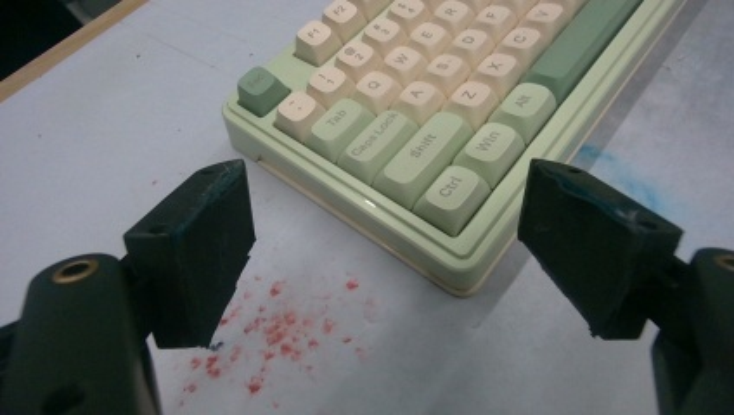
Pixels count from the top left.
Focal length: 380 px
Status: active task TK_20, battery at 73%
How far off is the spot at pixel x=606, y=201 from the keyboard at x=390, y=197 in millimetres? Return JSON.
=> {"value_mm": 72}
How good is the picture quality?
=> The image is a little soft and dim, but many of the key labels are still readable.
Give the depth of the keyboard at x=390, y=197 relative to the camera. Report lengths in millimetres. Return JSON.
=> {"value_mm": 137}
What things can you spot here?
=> A keyboard, two dark gripper fingers, and a stained pale surface
Where along the depth axis is the spot at pixel x=487, y=199, counting from the camera in millimetres? Return JSON.
=> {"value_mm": 130}
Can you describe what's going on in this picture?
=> A pale green keyboard with cream and green keys rests on a light, whitish surface marked with red and blue smudges. Two dark gripper fingers reach in from the left and right sides of the view. Only part of the keyboard is in the frame.
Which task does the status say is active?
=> TK_20
Say the depth of the spot at pixel x=468, y=147. Report lengths in millimetres. Return JSON.
=> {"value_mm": 134}
